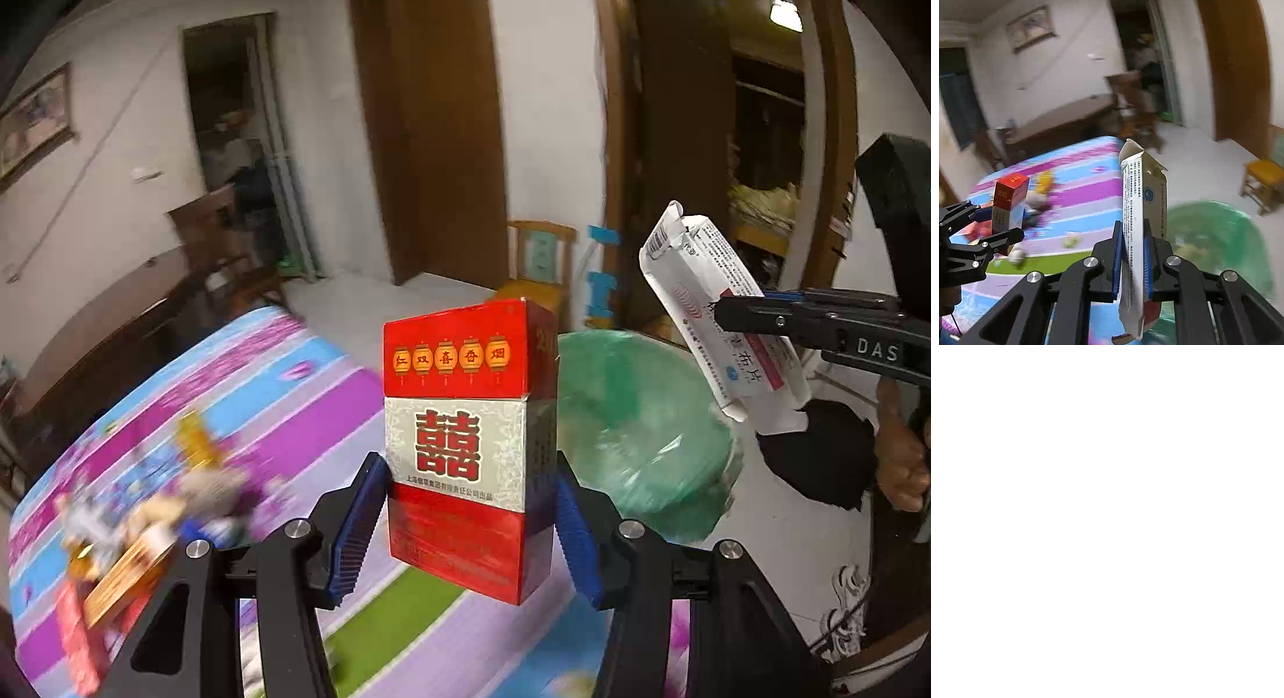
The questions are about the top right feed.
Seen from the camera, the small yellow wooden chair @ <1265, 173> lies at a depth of 836 millimetres.
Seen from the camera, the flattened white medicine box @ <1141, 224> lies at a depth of 105 millimetres.
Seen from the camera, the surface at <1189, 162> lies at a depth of 1635 millimetres.
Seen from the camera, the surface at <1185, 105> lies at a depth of 2207 millimetres.
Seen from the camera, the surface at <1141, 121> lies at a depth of 1840 millimetres.
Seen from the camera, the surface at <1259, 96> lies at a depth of 1069 millimetres.
